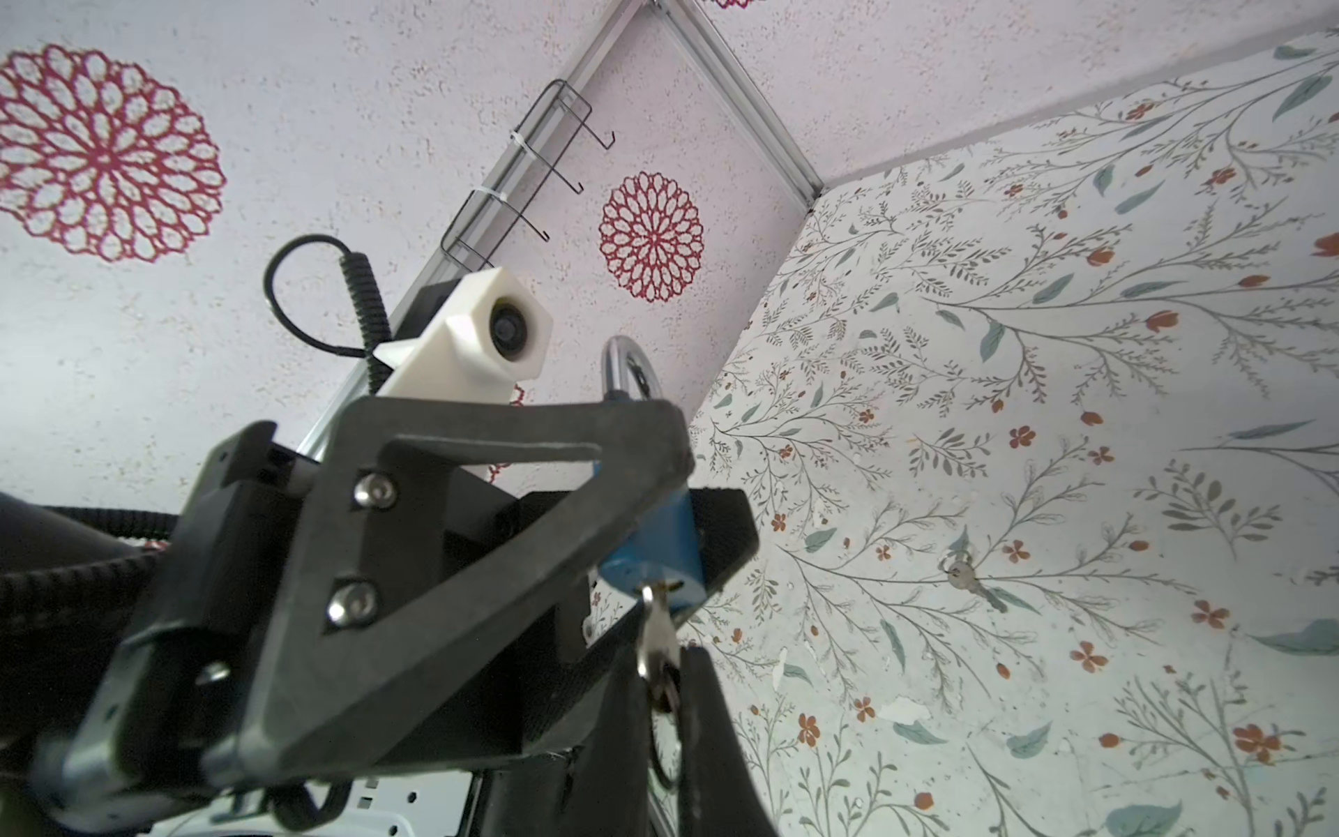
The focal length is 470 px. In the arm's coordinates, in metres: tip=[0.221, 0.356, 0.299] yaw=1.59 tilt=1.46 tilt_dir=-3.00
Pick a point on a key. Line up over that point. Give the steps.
Key: at (656, 637)
Spot straight below the gripper: (660, 674)
Offset right in the image ≈ 0.005 m
Offset up in the image ≈ 0.003 m
Image right, in the arm's axes = (cos(yaw), sin(yaw)) = (cos(1.59), sin(1.59)) = (-0.019, 1.000)
Image up, in the arm's axes = (-sin(yaw), cos(yaw)) = (-1.000, -0.019)
Move = offset right * image right + offset up * image up = 0.005 * (-0.019, 1.000) + 0.003 * (-1.000, -0.019) = (-0.003, 0.005) m
Goal = tip + move = (0.221, 0.356) + (-0.003, 0.005) = (0.218, 0.361) m
Length of the move = sqrt((-0.003)^2 + 0.005^2) = 0.006 m
Already lined up (within 0.02 m)? 0.006 < 0.02, so yes
